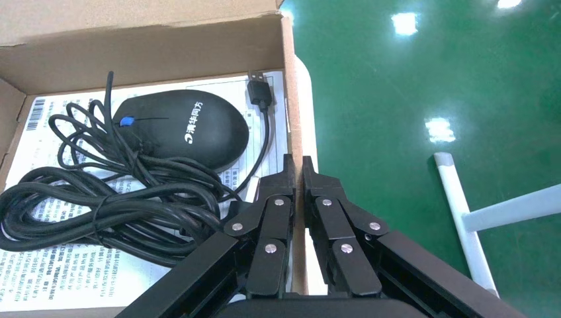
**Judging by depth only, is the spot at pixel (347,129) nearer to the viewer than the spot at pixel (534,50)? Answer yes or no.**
yes

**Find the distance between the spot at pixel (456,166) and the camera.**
approx. 94.6 cm

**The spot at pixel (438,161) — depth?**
approx. 94.5 cm

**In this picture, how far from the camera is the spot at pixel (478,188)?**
approx. 92.6 cm

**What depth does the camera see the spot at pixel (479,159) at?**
approx. 95.9 cm

